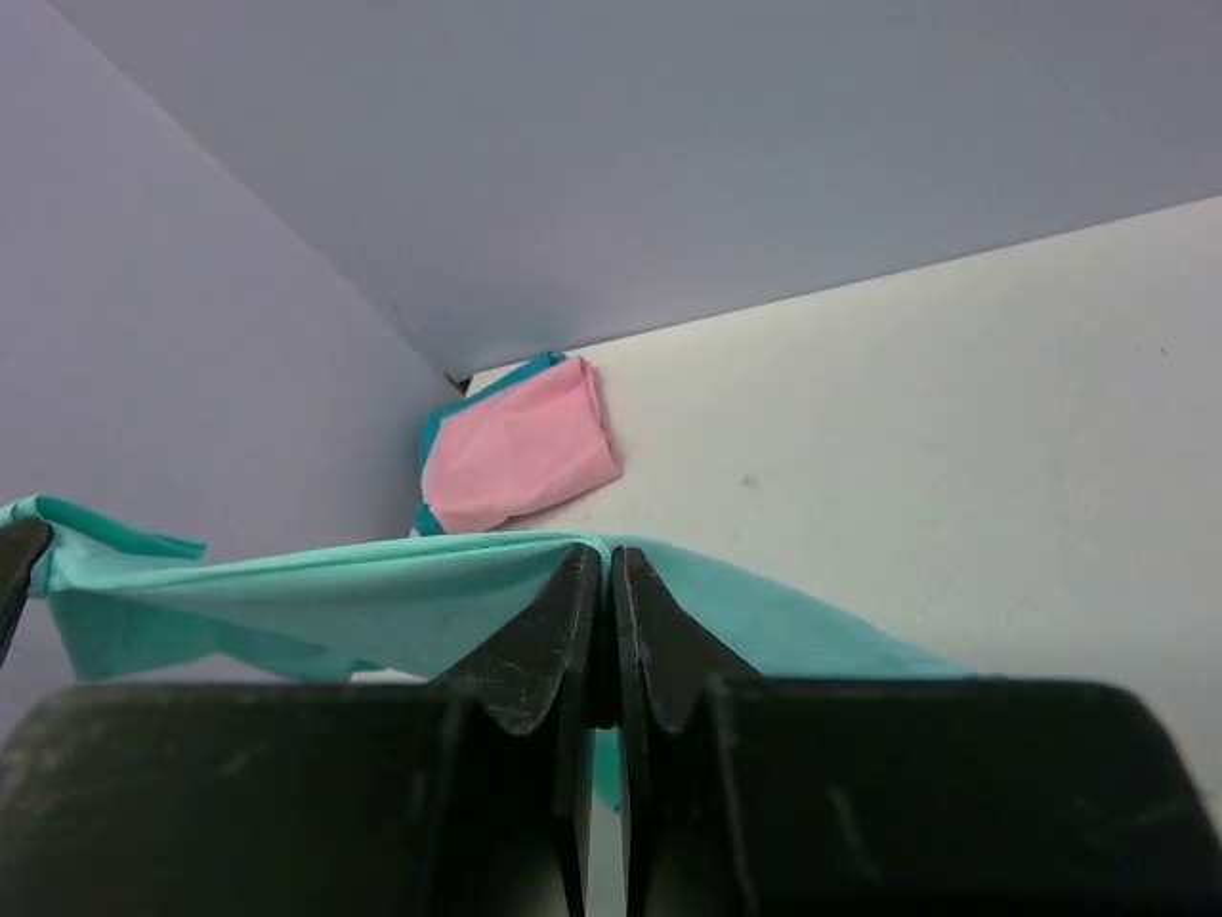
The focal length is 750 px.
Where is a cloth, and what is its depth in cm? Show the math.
Location: (524, 449)
Edges: (423, 491), (604, 413)
Span in the image = √((604 - 423)² + (491 - 413)²) = 197 px
Physical span ≈ 25.1 cm
Depth = focal length × physical span / span in the image = 750 × 25.1 / 197 = 95.6 cm
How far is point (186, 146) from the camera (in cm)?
85.4
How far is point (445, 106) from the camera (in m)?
0.77
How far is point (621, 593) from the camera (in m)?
0.12
